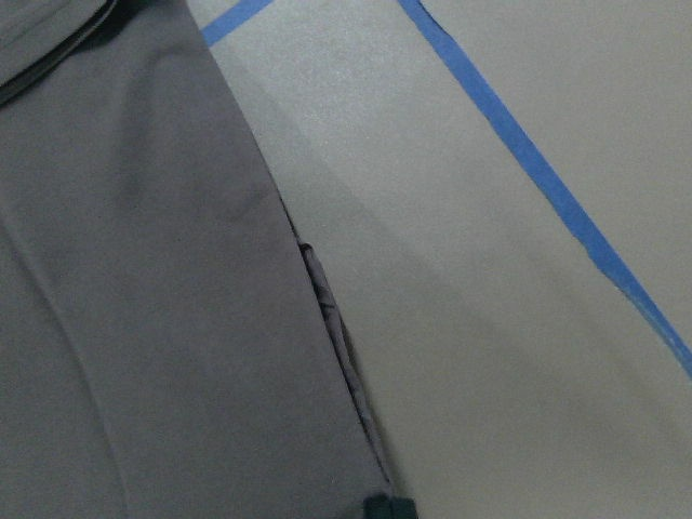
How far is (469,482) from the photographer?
8.13 inches

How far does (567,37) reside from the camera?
0.219 metres

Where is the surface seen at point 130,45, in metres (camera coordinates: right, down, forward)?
(-0.106, -0.104, 0.244)

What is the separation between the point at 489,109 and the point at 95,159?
0.183 metres

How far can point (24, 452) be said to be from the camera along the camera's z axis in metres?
0.230

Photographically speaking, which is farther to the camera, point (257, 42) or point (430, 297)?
point (257, 42)

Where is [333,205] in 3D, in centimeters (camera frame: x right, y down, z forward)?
(-0.6, -2.3, 22.6)

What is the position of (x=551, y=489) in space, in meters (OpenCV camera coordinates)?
(0.083, 0.094, 0.202)

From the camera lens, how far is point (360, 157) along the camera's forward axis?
22.6 cm

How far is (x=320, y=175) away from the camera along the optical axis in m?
0.228

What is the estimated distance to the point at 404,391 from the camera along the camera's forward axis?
0.700 feet

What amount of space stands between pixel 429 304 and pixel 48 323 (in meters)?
0.177

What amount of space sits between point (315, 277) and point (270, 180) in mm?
50

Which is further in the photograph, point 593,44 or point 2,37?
point 2,37

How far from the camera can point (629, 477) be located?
0.652 ft

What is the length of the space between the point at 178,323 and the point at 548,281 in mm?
162

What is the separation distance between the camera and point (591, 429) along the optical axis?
20.2 cm

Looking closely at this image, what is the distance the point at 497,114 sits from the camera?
0.220 m

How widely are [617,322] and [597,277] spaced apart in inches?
0.79

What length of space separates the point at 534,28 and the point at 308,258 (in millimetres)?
143

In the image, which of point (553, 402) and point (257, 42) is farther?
point (257, 42)
